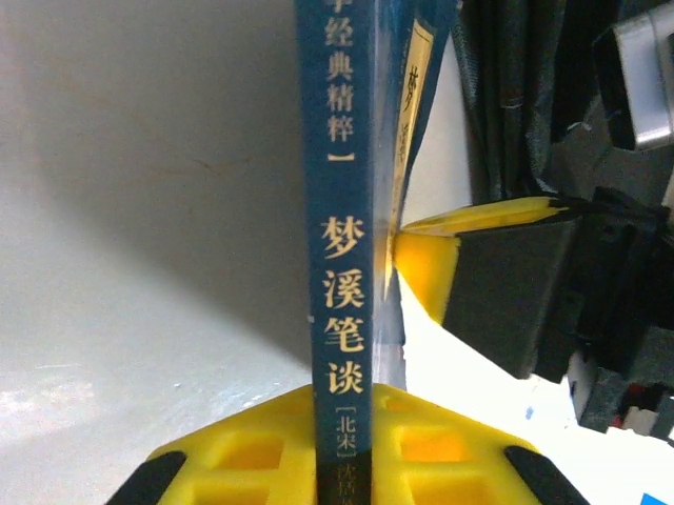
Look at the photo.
From where the picture was taken, the surface at (438, 328) is about 10 inches away.
From where the picture was taken, the surface at (657, 346) is about 4 inches away.
From where the picture was taken, the surface at (460, 453) is about 3 inches away.
From where the picture was taken, the surface at (76, 342) is about 4 inches away.
From where the picture was taken, the surface at (195, 211) is about 5 inches away.
From where the picture was taken, the surface at (490, 82) is about 8 inches away.
